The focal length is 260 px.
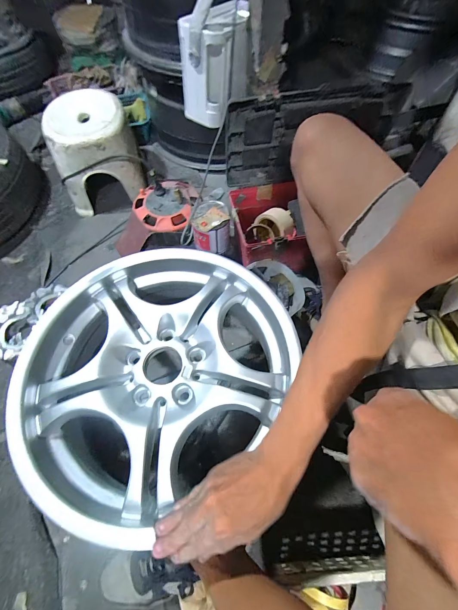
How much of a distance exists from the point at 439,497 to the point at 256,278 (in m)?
0.40

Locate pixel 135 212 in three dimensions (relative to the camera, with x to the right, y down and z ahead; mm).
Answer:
(-267, -264, 752)

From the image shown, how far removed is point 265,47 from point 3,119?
3.649 ft

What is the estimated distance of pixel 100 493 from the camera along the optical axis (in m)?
0.38

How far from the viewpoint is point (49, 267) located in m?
0.78

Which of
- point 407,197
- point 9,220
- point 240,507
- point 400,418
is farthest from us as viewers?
point 9,220

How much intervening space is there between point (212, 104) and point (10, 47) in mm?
1177

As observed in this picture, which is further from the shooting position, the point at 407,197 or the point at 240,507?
the point at 407,197

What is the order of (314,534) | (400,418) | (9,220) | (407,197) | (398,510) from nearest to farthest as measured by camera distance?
(398,510), (400,418), (407,197), (314,534), (9,220)

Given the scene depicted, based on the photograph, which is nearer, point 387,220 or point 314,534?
point 387,220

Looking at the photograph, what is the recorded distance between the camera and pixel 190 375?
1.460 feet

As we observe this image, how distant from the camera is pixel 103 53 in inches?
44.36

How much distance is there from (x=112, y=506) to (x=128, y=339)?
0.800ft

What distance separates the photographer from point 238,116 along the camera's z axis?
0.55m

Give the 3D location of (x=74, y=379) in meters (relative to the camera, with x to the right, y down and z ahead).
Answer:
(-0.248, 0.120, 0.424)

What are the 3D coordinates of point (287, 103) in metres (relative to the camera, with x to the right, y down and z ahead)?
(0.123, -0.420, 0.551)

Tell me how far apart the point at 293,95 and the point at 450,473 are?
654mm

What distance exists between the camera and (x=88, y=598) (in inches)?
18.06

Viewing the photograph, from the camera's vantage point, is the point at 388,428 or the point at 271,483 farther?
the point at 271,483

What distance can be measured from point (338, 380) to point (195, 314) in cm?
29.0

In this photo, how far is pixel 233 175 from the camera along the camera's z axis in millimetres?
686

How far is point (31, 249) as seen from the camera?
777 mm

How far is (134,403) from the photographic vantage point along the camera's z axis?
435mm
